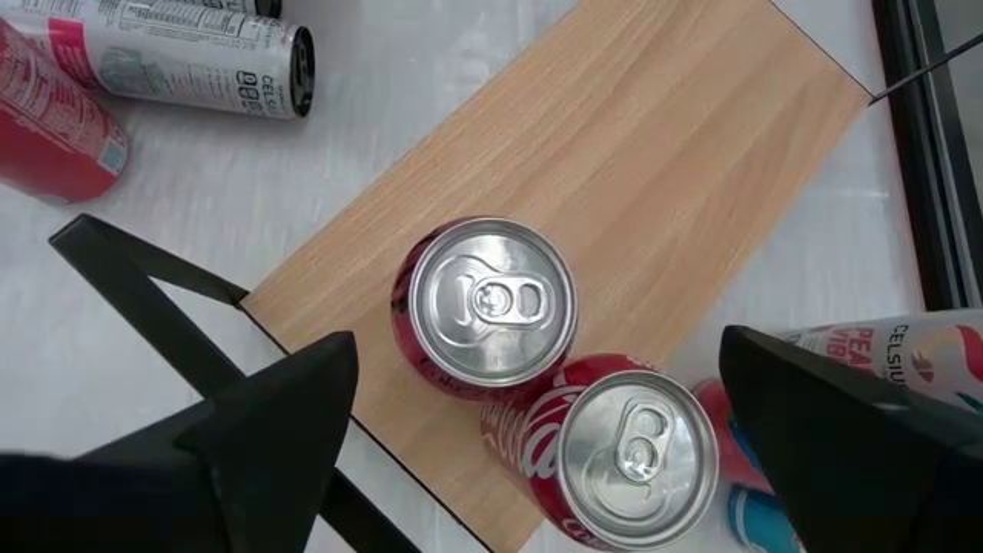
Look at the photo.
Operator: I need to know whether the white can at pixel [172, 52] is less than 20 centimetres from the hand's fingertips.
Robot: no
